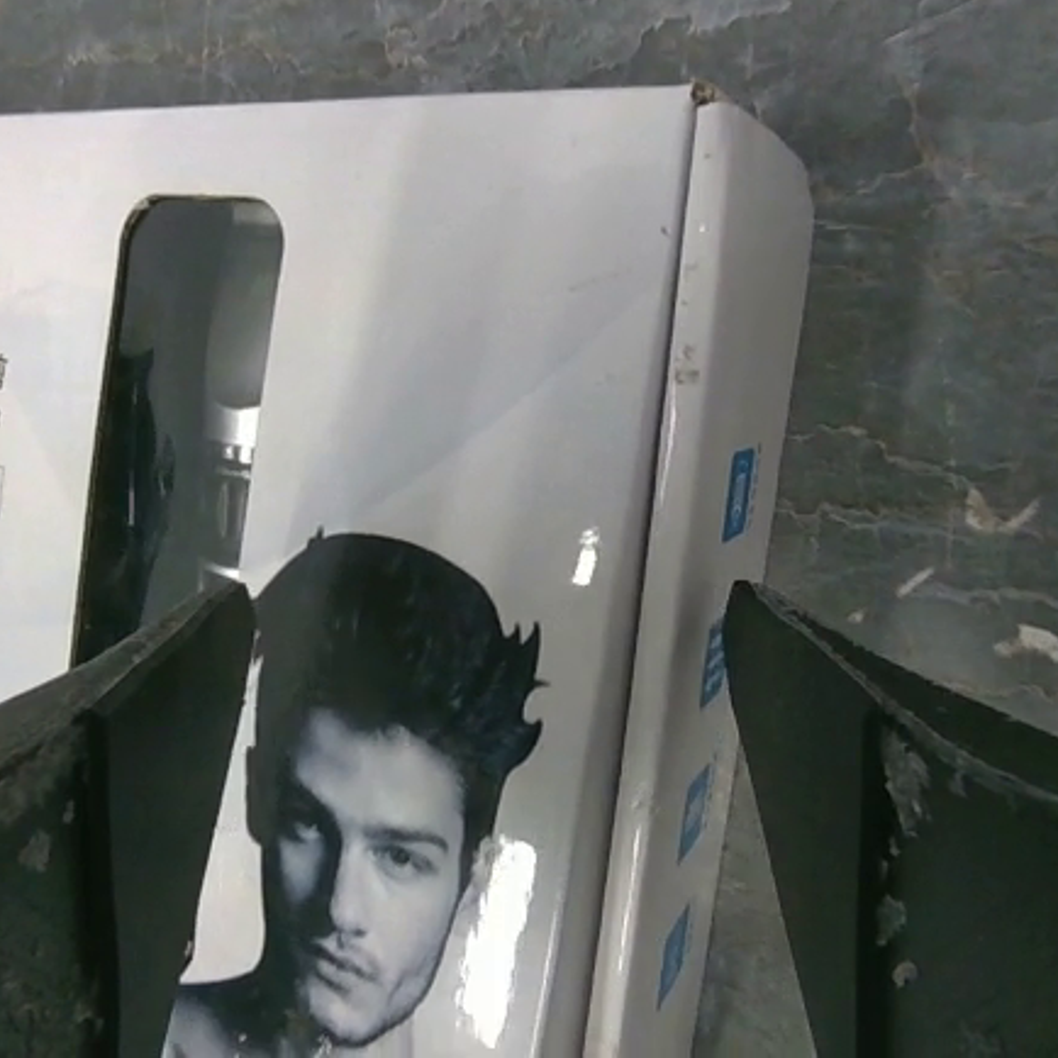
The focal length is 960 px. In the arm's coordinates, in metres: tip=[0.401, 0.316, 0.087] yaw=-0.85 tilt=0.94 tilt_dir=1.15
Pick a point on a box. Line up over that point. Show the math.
Box: at (432, 369)
Spot straight below the gripper: (491, 607)
Error right in the picture ≈ -0.012 m
Error up in the picture ≈ 0.038 m
Picture right, in the arm's axes = (cos(yaw), sin(yaw)) = (cos(-0.85), sin(-0.85)) = (0.660, -0.751)
Picture up, in the arm's axes = (-sin(yaw), cos(yaw)) = (0.751, 0.660)
Move = error right * picture right + error up * picture up = -0.012 * (0.660, -0.751) + 0.038 * (0.751, 0.660) = (0.021, 0.034) m
Target = tip + move = (0.401, 0.316) + (0.021, 0.034) = (0.422, 0.350) m
Distance to move = sqrt(0.021^2 + 0.034^2) = 0.040 m
Lined up before moving (within 0.02 m)? 0.040 >= 0.02, so no
